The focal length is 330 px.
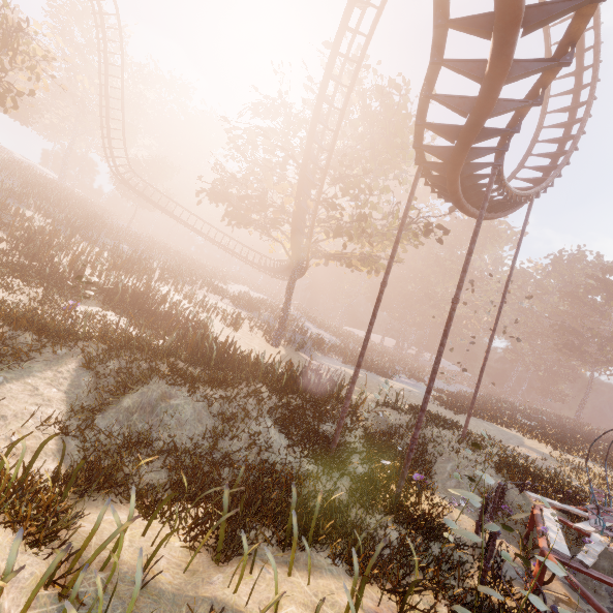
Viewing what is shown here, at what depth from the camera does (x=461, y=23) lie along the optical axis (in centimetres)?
521

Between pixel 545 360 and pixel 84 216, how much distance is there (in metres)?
83.7

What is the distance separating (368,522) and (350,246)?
5927cm

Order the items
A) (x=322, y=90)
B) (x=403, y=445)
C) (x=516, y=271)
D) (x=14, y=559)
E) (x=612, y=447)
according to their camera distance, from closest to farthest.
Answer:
(x=14, y=559) < (x=403, y=445) < (x=322, y=90) < (x=612, y=447) < (x=516, y=271)

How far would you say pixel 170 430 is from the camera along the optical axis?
8.24 m

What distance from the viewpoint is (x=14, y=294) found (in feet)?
39.2

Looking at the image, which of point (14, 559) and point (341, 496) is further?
point (341, 496)

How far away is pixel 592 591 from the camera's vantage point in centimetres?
823

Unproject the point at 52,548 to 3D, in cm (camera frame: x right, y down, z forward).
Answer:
(-313, 298, 411)

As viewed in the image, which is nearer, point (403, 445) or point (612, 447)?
point (403, 445)

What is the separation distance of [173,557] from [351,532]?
335cm

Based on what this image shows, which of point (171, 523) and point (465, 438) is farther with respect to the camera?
point (465, 438)

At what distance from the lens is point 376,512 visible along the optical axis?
777cm

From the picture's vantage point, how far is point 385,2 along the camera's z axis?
12.3 m

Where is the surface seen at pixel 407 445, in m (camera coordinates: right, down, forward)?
(4.23, 5.78, 13.84)

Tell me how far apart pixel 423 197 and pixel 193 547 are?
7003cm

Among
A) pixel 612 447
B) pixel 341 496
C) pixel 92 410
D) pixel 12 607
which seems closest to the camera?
pixel 12 607

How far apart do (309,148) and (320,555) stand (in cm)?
1636

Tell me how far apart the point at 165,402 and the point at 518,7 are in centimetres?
1011

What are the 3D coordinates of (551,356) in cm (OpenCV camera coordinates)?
(5553, 1126, 7496)

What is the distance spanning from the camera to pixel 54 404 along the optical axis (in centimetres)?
754

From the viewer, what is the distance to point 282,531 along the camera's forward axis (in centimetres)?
611

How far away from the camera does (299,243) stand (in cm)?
2211
